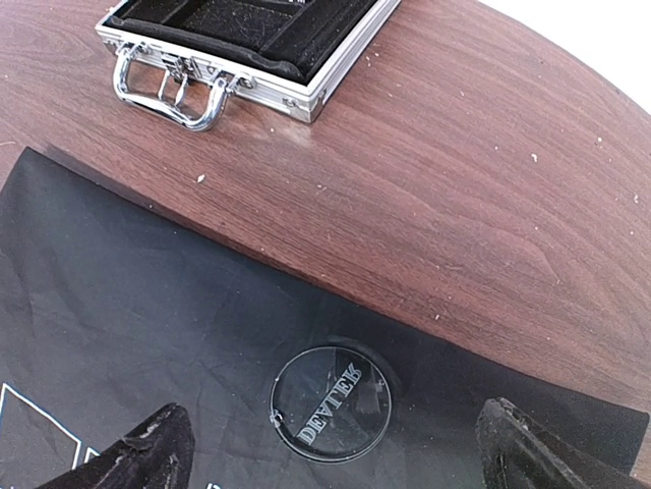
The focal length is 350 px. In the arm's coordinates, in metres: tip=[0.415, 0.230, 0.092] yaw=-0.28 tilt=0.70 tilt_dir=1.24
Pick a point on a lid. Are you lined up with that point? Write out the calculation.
Lid: at (331, 396)
Spot straight below the gripper: (329, 394)
Error right in the image ≈ 0.001 m
Error up in the image ≈ -0.002 m
Image right, in the arm's axes = (cos(yaw), sin(yaw)) = (cos(-0.28), sin(-0.28)) = (0.961, -0.276)
Image up, in the arm's axes = (-sin(yaw), cos(yaw)) = (0.276, 0.961)
Move = error right · image right + error up · image up = 0.001 · (0.961, -0.276) + (-0.002) · (0.276, 0.961) = (0.000, -0.002) m
Goal = tip + move = (0.415, 0.230) + (0.000, -0.002) = (0.415, 0.228) m
Distance to move = √(0.000² + (-0.002)²) = 0.002 m
Lined up (within 0.02 m)? 0.002 < 0.02, so yes
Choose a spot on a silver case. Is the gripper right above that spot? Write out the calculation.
Silver case: at (299, 101)
Spot straight below the gripper: (329, 394)
Error right in the image ≈ -0.015 m
Error up in the image ≈ 0.158 m
Image right, in the arm's axes = (cos(yaw), sin(yaw)) = (cos(-0.28), sin(-0.28)) = (0.961, -0.276)
Image up, in the arm's axes = (-sin(yaw), cos(yaw)) = (0.276, 0.961)
Move = error right · image right + error up · image up = -0.015 · (0.961, -0.276) + 0.158 · (0.276, 0.961) = (0.029, 0.156) m
Goal = tip + move = (0.415, 0.230) + (0.029, 0.156) = (0.444, 0.386) m
Distance to move = √(0.029² + 0.156²) = 0.159 m
Lined up (within 0.02 m)? 0.159 ≥ 0.02, so no
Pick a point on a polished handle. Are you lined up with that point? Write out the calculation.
Polished handle: at (220, 87)
Spot straight below the gripper: (329, 394)
Error right in the image ≈ -0.065 m
Error up in the image ≈ 0.171 m
Image right, in the arm's axes = (cos(yaw), sin(yaw)) = (cos(-0.28), sin(-0.28)) = (0.961, -0.276)
Image up, in the arm's axes = (-sin(yaw), cos(yaw)) = (0.276, 0.961)
Move = error right · image right + error up · image up = -0.065 · (0.961, -0.276) + 0.171 · (0.276, 0.961) = (-0.015, 0.182) m
Goal = tip + move = (0.415, 0.230) + (-0.015, 0.182) = (0.400, 0.412) m
Distance to move = √((-0.015)² + 0.182²) = 0.183 m
Lined up (within 0.02 m)? 0.183 ≥ 0.02, so no
